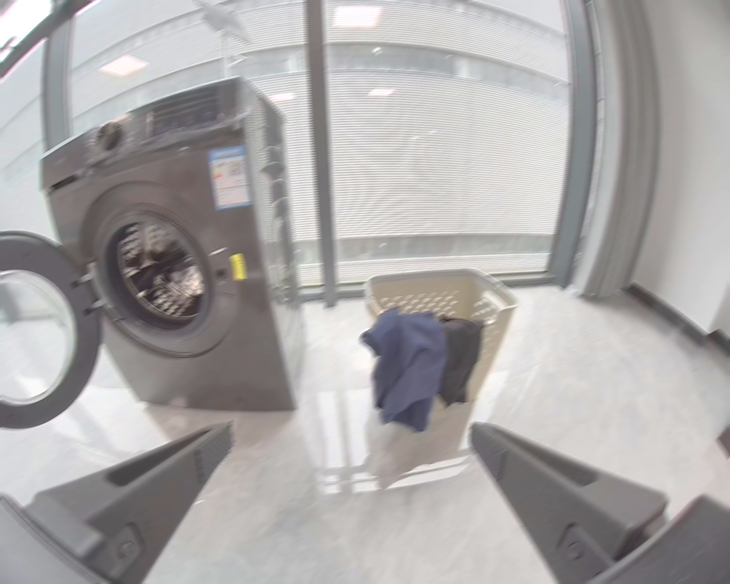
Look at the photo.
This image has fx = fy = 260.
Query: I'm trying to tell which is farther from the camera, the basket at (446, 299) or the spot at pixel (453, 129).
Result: The spot at pixel (453, 129).
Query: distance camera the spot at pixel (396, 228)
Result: 131.2 cm.
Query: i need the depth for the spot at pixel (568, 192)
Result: 128.6 cm.
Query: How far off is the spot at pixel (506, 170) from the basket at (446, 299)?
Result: 95.9 cm.
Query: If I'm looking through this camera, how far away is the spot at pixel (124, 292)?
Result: 51.0 cm.
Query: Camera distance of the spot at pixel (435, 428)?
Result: 66.9 cm.
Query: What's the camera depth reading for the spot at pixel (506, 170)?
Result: 123.8 cm.
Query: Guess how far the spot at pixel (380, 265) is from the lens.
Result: 139.6 cm.
